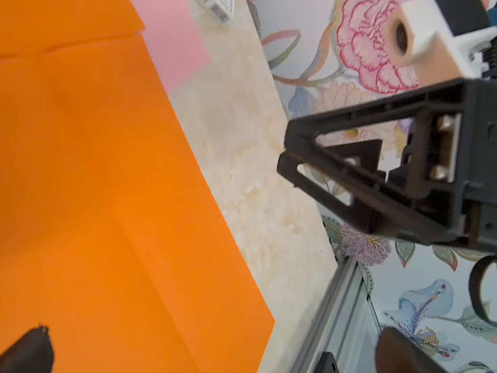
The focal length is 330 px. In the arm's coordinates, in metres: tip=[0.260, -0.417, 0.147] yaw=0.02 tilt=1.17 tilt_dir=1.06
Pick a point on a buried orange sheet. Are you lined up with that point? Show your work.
Buried orange sheet: at (23, 171)
Where the gripper would land, going straight down: (18, 340)
Offset right in the picture ≈ -0.018 m
Offset up in the picture ≈ 0.084 m
Picture right, in the arm's axes = (cos(yaw), sin(yaw)) = (cos(0.02), sin(0.02)) = (1.000, 0.020)
Picture up, in the arm's axes = (-sin(yaw), cos(yaw)) = (-0.020, 1.000)
Move = offset right × picture right + offset up × picture up = -0.018 × (1.000, 0.020) + 0.084 × (-0.020, 1.000) = (-0.020, 0.084) m
Goal = tip + move = (0.260, -0.417) + (-0.020, 0.084) = (0.240, -0.333) m
Distance to move = √((-0.020)² + 0.084²) = 0.086 m
Lined up (within 0.02 m)? 0.086 ≥ 0.02, so no
